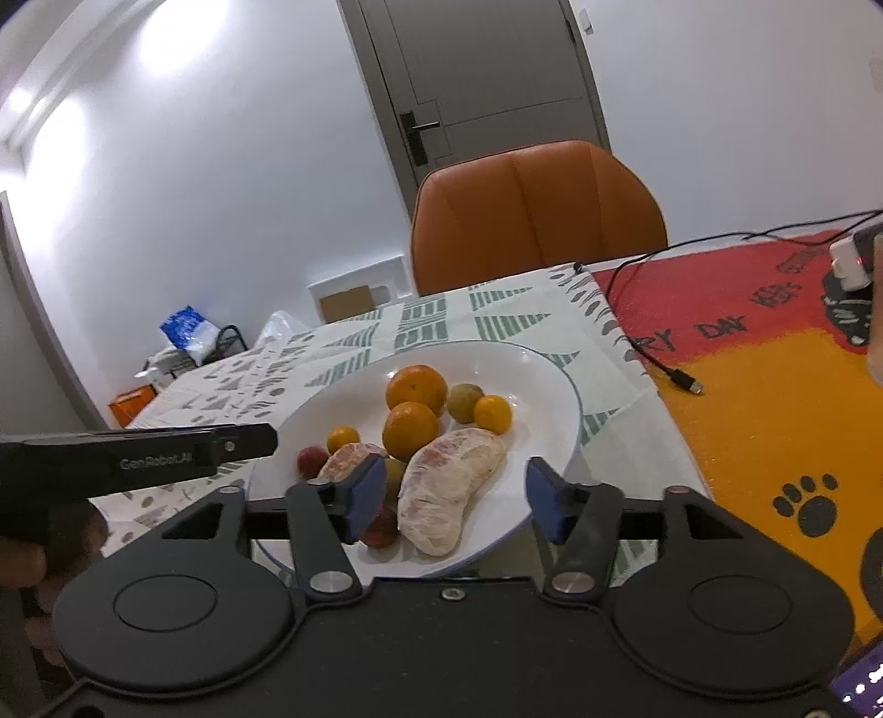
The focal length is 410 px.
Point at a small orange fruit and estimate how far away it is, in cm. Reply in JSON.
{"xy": [418, 382], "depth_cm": 27.7}
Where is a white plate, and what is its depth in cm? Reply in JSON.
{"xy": [547, 412], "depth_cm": 23.0}
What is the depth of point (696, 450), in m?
0.203
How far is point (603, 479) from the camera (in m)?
0.202
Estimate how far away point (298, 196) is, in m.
1.569
